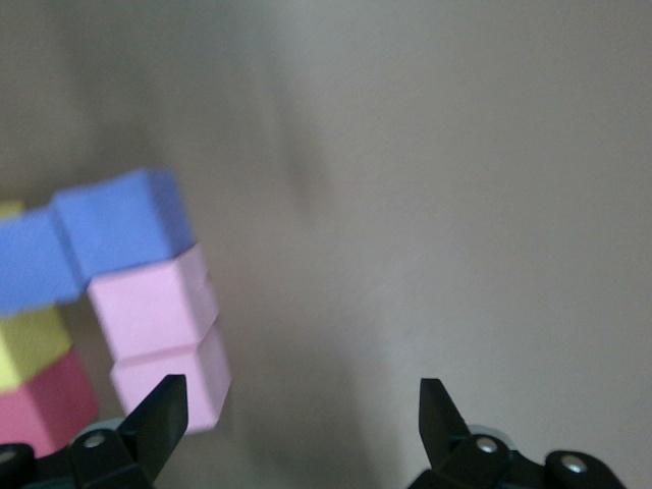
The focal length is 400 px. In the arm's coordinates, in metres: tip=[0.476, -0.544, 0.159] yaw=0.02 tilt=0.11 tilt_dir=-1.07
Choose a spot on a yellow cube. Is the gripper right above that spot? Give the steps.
Yellow cube: at (35, 338)
Where the gripper would land: (306, 287)
Offset right in the picture ≈ -0.204 m
Offset up in the picture ≈ -0.024 m
Picture right, in the arm's axes = (cos(yaw), sin(yaw)) = (cos(0.02), sin(0.02)) = (1.000, 0.020)
Picture up, in the arm's axes = (-sin(yaw), cos(yaw)) = (-0.020, 1.000)
Move = offset right × picture right + offset up × picture up = -0.204 × (1.000, 0.020) + (-0.024) × (-0.020, 1.000) = (-0.204, -0.028) m
Target = tip + move = (0.476, -0.544) + (-0.204, -0.028) = (0.272, -0.572) m
Distance to move = √((-0.204)² + (-0.028)²) = 0.206 m
Lined up (within 0.02 m)? 0.206 ≥ 0.02, so no
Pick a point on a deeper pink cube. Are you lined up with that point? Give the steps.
Deeper pink cube: at (51, 408)
Where the gripper would land: (306, 287)
Offset right in the picture ≈ -0.191 m
Offset up in the picture ≈ -0.073 m
Picture right, in the arm's axes = (cos(yaw), sin(yaw)) = (cos(0.02), sin(0.02)) = (1.000, 0.020)
Picture up, in the arm's axes = (-sin(yaw), cos(yaw)) = (-0.020, 1.000)
Move = offset right × picture right + offset up × picture up = -0.191 × (1.000, 0.020) + (-0.073) × (-0.020, 1.000) = (-0.190, -0.077) m
Target = tip + move = (0.476, -0.544) + (-0.190, -0.077) = (0.286, -0.621) m
Distance to move = √((-0.190)² + (-0.077)²) = 0.205 m
Lined up (within 0.02 m)? 0.205 ≥ 0.02, so no
